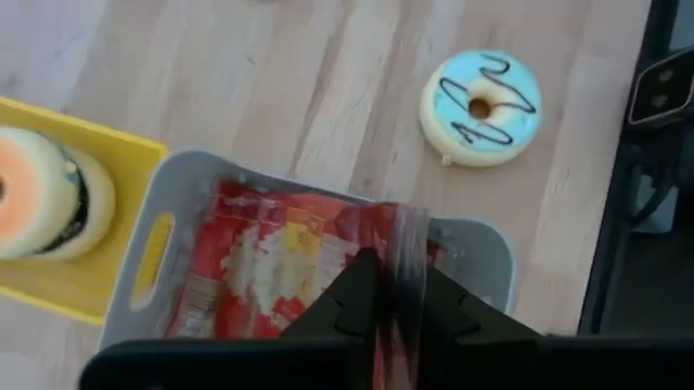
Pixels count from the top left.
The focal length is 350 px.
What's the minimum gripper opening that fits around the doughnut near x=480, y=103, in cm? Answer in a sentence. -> The doughnut near x=480, y=103 measures 7.8 cm across.
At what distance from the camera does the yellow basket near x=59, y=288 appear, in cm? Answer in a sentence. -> The range from the camera to the yellow basket near x=59, y=288 is 23.1 cm.
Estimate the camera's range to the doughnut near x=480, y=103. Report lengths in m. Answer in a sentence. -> The distance from the camera to the doughnut near x=480, y=103 is 0.240 m.
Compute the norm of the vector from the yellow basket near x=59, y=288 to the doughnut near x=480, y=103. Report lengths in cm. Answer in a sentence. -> Measured in 3D, the distance from the yellow basket near x=59, y=288 to the doughnut near x=480, y=103 is 31.0 cm.
